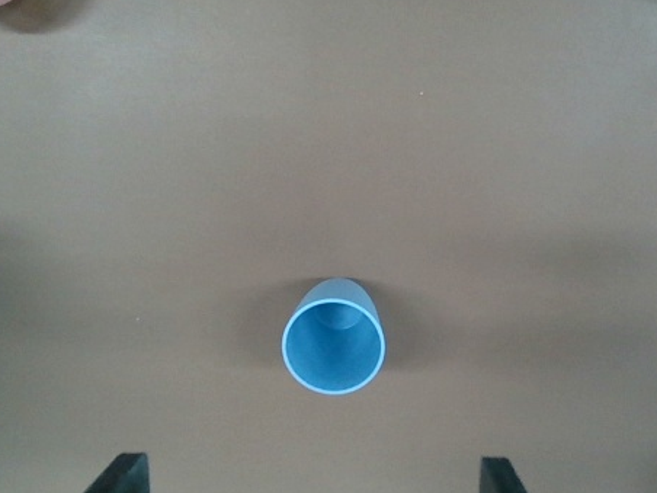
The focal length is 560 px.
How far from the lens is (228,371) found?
55.3 centimetres

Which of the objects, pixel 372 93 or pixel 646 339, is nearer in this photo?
pixel 372 93

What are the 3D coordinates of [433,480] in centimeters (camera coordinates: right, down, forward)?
(10.9, 24.2, 56.6)

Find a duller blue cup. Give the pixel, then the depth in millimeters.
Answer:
[335,336], 518 millimeters

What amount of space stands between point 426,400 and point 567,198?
0.233m

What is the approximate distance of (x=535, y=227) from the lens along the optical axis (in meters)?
0.501

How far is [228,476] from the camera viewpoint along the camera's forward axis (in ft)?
1.905

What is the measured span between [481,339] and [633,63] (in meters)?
0.275

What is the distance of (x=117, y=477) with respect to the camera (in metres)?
0.134

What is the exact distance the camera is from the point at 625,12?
1.494 feet

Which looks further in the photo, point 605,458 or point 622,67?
point 605,458

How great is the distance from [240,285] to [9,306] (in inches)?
8.95

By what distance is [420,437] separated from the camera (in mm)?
556

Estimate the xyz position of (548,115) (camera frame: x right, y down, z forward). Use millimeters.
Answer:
(190, -113, 478)

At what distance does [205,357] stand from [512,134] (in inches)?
13.90

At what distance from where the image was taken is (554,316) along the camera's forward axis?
0.518m

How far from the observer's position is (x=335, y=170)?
0.502 meters

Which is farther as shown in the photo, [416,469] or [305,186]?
[416,469]
